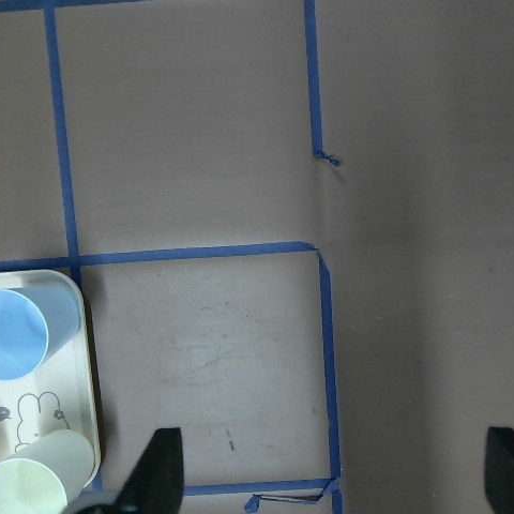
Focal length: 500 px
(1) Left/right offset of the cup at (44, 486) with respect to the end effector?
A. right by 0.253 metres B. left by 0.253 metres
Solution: B
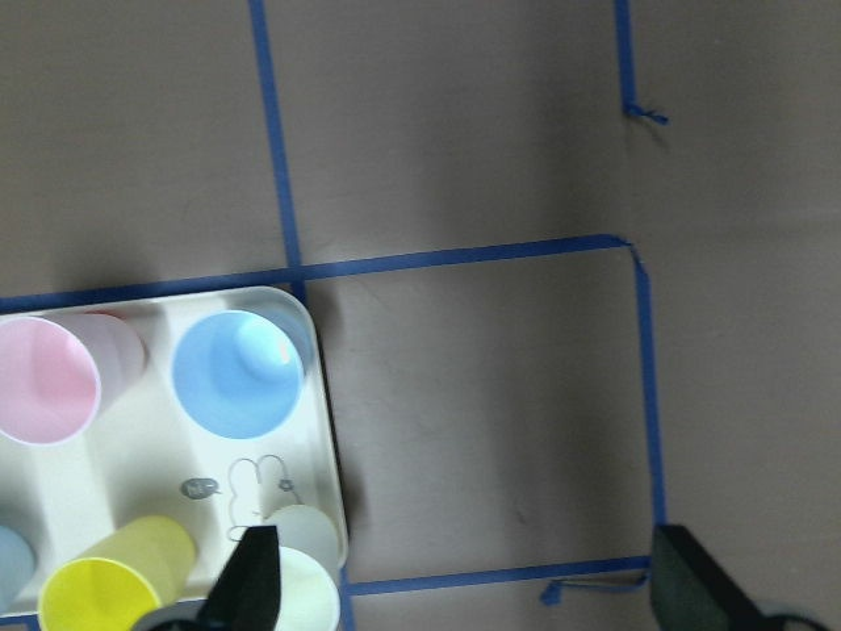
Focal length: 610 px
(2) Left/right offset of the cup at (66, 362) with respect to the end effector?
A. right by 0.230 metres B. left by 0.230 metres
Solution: B
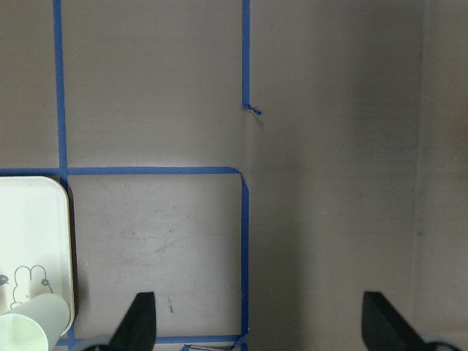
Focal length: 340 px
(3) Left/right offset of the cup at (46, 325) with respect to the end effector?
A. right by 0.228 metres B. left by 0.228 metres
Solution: B
